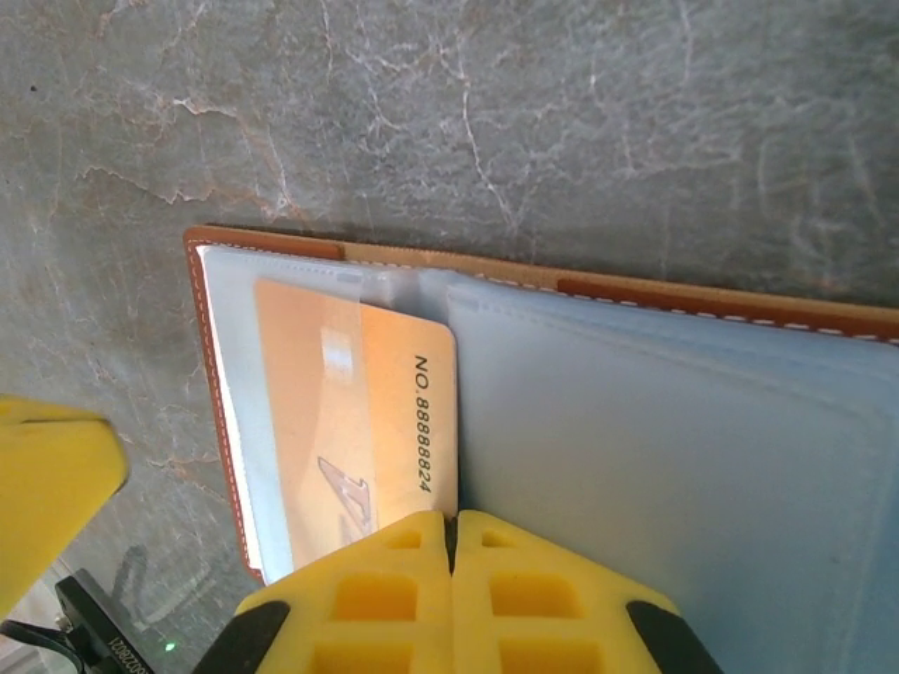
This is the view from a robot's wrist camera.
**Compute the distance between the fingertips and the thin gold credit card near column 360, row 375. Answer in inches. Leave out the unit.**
1.3

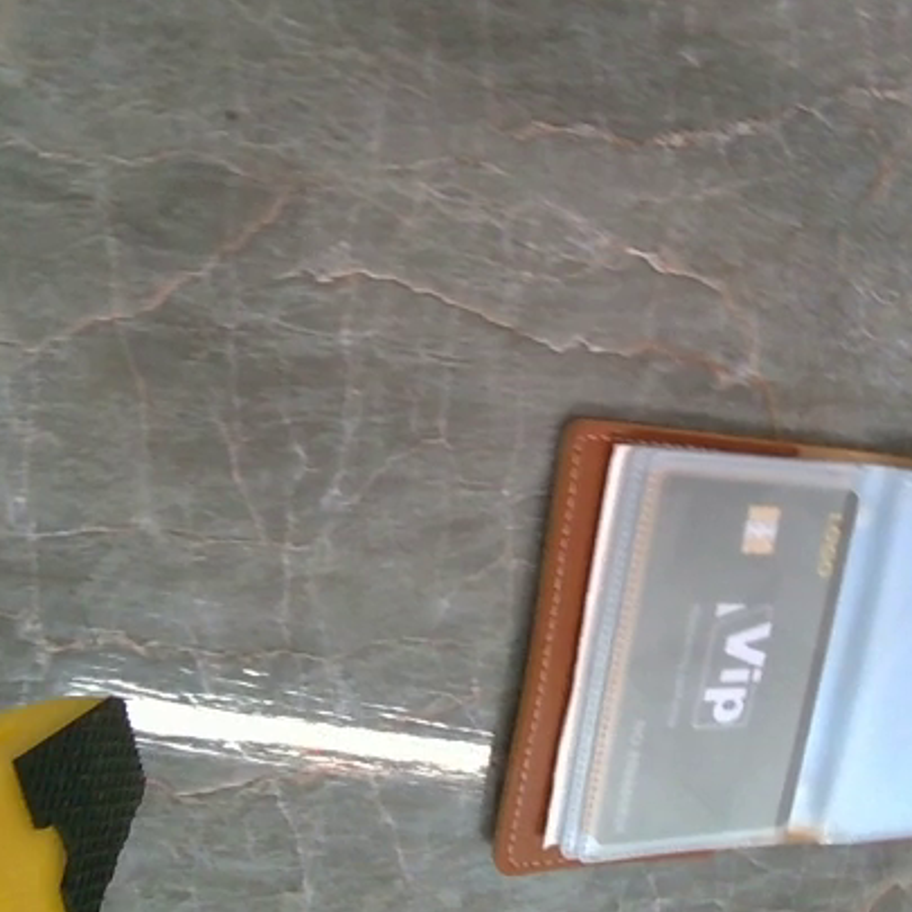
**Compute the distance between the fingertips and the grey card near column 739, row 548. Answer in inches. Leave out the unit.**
4.4

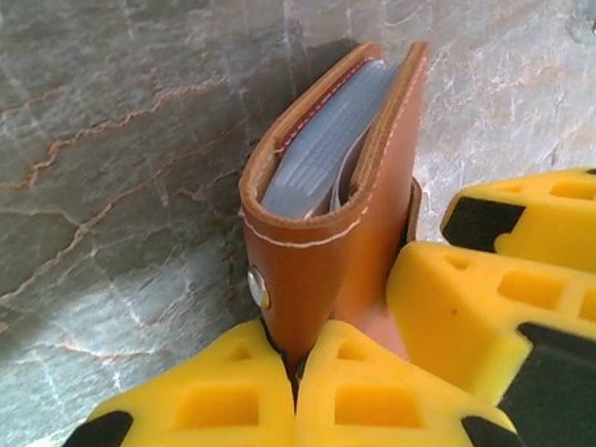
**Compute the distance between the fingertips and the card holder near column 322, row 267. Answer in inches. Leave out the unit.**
1.1

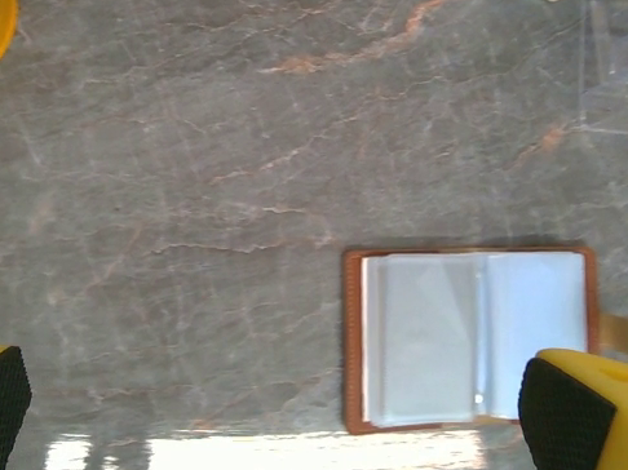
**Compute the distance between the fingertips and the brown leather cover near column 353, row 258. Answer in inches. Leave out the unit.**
8.0

